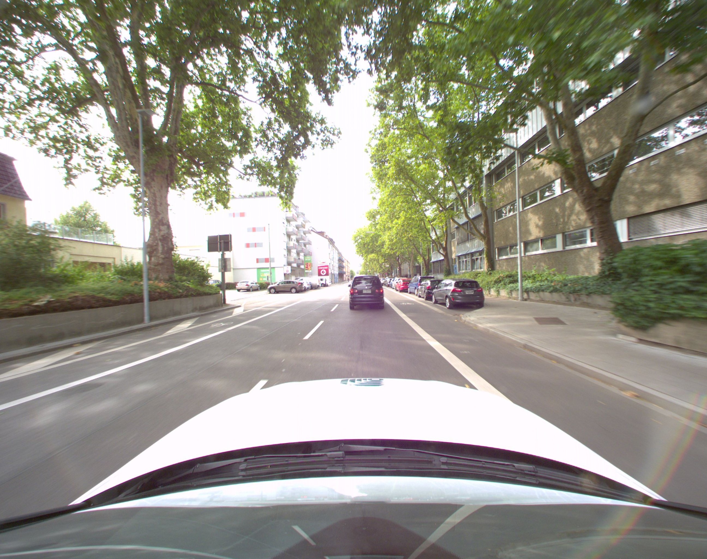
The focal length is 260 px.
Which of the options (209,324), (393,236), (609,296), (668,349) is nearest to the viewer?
(668,349)

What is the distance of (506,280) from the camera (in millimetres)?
15997

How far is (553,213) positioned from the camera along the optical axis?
61.4 feet

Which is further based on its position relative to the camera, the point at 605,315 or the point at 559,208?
the point at 559,208

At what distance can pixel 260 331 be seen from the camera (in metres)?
8.30

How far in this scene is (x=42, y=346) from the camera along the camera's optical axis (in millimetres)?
7378

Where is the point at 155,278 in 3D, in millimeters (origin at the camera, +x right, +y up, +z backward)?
(-10586, -15, -13826)

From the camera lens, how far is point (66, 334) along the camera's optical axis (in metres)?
8.08

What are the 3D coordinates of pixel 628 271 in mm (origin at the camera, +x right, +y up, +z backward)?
(5333, 114, -5224)

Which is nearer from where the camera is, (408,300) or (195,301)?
(195,301)

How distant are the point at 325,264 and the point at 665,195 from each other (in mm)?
65964

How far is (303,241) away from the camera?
65.5 meters

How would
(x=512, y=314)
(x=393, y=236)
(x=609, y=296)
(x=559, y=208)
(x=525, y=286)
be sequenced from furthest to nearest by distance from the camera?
(x=393, y=236) > (x=559, y=208) > (x=525, y=286) > (x=512, y=314) > (x=609, y=296)

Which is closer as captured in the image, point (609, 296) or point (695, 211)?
point (609, 296)

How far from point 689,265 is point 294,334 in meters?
8.19

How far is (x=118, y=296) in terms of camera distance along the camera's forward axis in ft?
33.6

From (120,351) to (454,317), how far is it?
34.1 ft

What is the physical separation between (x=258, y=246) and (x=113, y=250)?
2349cm

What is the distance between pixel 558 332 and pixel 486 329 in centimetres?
165

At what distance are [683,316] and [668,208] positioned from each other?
1211cm

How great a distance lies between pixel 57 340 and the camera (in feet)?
25.8

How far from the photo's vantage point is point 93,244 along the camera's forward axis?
23.6 meters

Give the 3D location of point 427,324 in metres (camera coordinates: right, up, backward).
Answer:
(2.26, -1.51, -8.63)
